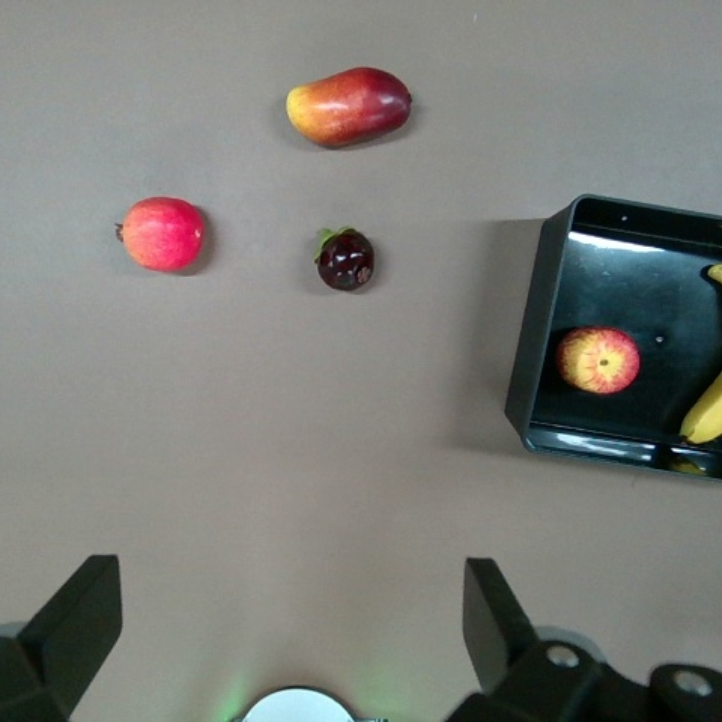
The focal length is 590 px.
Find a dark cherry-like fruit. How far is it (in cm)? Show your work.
Position in the image: (345, 260)
Edges: (344, 229), (344, 291)
Span in pixels = 291 - 229 = 62 px
True span: about 6.2 cm
Distance from the camera = focal length * true span / span in pixels = 590 * 6.2 / 62 = 59.0 cm
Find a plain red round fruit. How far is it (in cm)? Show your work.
Position in the image: (163, 233)
Edges: (116, 235), (206, 235)
Span in pixels = 206 - 116 = 90 px
True span: about 8.8 cm
Distance from the camera = focal length * true span / span in pixels = 590 * 8.8 / 90 = 57.7 cm
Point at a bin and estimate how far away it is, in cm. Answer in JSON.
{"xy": [525, 355], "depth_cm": 59.2}
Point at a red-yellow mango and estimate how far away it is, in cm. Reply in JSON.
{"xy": [349, 107], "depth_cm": 55.5}
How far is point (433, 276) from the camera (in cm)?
63.0
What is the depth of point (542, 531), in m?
0.67
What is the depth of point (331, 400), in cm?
65.3
